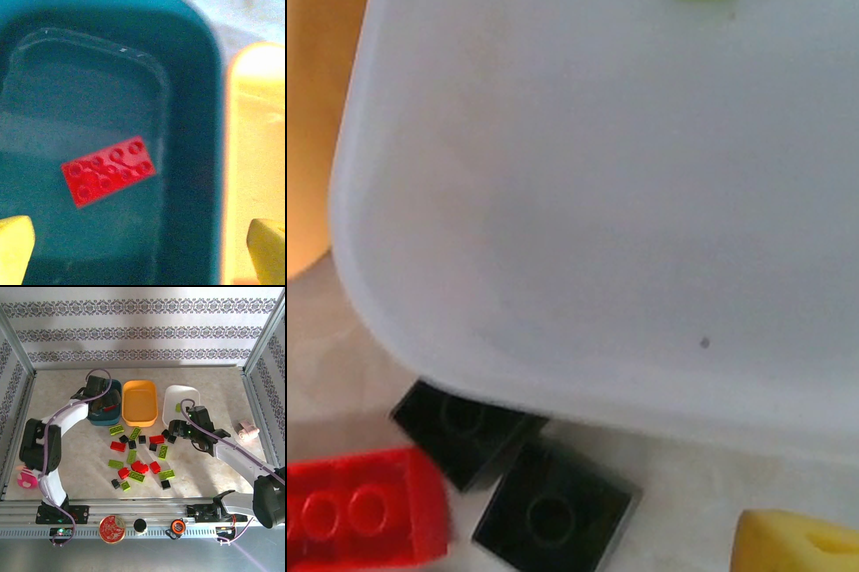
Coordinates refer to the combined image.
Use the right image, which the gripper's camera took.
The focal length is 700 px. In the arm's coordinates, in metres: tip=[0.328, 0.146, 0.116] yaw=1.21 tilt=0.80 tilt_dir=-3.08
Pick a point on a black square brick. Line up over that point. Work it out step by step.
Black square brick: at (557, 519)
Where the gripper would land: (625, 510)
Offset right in the image ~ -0.017 m
Offset up in the image ~ -0.003 m
Image right, in the arm's axes = (cos(yaw), sin(yaw)) = (cos(1.21), sin(1.21)) = (0.353, 0.936)
Image up, in the arm's axes = (-sin(yaw), cos(yaw)) = (-0.936, 0.353)
Move = offset right * image right + offset up * image up = -0.017 * (0.353, 0.936) + (-0.003) * (-0.936, 0.353) = (-0.003, -0.017) m
New position = tip + move = (0.328, 0.146) + (-0.003, -0.017) = (0.325, 0.129) m
Length of the move = sqrt((-0.003)**2 + (-0.017)**2) = 0.017 m
Lined up before the move (within 0.02 m)? 0.017 < 0.02, so yes
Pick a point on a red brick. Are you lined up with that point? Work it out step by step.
Red brick: at (339, 509)
Where the gripper would land: (625, 510)
Offset right in the image ~ -0.083 m
Offset up in the image ~ -0.001 m
Image right, in the arm's axes = (cos(yaw), sin(yaw)) = (cos(1.21), sin(1.21)) = (0.353, 0.936)
Image up, in the arm's axes = (-sin(yaw), cos(yaw)) = (-0.936, 0.353)
Move = offset right * image right + offset up * image up = -0.083 * (0.353, 0.936) + (-0.001) * (-0.936, 0.353) = (-0.028, -0.078) m
New position = tip + move = (0.328, 0.146) + (-0.028, -0.078) = (0.300, 0.068) m
Length of the move = sqrt((-0.028)**2 + (-0.078)**2) = 0.083 m
Lined up (within 0.02 m)? 0.083 >= 0.02, so no
